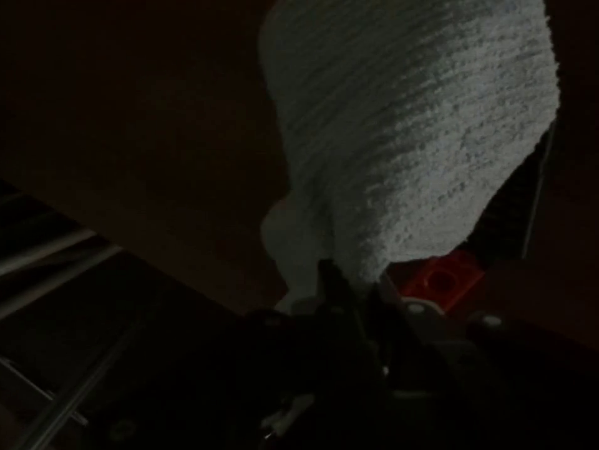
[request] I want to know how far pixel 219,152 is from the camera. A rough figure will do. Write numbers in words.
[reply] Forty-eight centimetres
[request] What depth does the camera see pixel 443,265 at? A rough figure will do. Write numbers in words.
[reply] Forty centimetres
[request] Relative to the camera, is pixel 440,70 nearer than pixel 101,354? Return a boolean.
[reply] True
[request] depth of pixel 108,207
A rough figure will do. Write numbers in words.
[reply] Sixty centimetres
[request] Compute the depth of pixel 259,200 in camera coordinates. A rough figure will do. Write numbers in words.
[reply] Forty-eight centimetres
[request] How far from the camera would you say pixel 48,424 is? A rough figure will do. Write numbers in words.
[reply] Seventy-six centimetres
